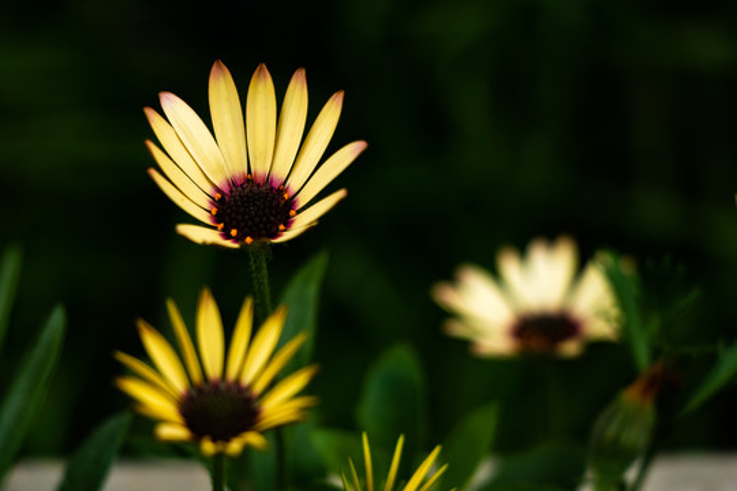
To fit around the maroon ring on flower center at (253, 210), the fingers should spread 1.9 cm.
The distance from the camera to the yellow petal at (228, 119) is 30.3 cm.
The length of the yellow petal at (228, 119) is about 2.5 cm.
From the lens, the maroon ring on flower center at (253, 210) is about 30.1 cm away.
